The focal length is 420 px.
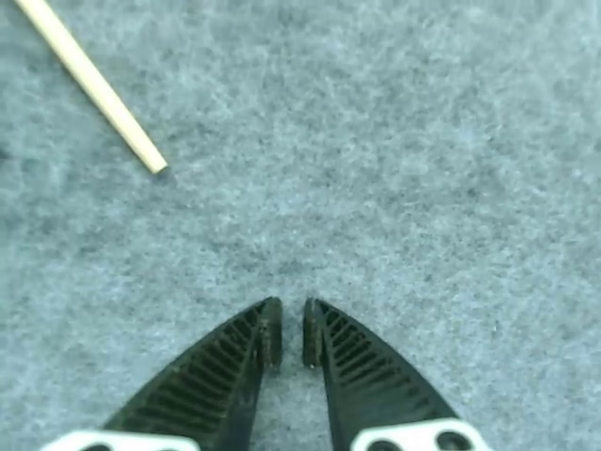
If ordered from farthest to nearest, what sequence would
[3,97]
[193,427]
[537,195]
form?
[537,195] → [3,97] → [193,427]

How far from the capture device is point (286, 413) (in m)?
0.124

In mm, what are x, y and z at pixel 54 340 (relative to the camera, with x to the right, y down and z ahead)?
(-68, 30, 113)

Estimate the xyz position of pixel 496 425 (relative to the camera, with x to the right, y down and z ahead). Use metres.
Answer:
(0.058, 0.062, 0.133)

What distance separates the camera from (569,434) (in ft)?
0.452

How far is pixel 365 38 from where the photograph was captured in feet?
0.375

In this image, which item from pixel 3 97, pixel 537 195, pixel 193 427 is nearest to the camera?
pixel 193 427

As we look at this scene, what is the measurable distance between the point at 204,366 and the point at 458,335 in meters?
0.077

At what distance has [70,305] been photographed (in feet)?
0.369

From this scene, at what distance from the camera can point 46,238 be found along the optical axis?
0.110 meters

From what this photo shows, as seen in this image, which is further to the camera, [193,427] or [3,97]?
[3,97]

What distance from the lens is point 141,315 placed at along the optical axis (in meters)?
0.115

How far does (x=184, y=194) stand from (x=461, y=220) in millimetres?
79

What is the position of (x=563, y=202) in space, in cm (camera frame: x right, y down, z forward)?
(7.6, -0.7, 12.7)

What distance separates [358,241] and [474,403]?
64 mm

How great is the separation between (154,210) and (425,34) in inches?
3.44

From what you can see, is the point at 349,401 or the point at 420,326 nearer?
the point at 349,401

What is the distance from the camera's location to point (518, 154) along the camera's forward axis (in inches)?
4.87

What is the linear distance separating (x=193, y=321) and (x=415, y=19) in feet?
0.336

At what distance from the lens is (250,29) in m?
0.110

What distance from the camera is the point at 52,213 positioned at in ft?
0.358

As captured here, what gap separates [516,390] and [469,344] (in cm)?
2.3
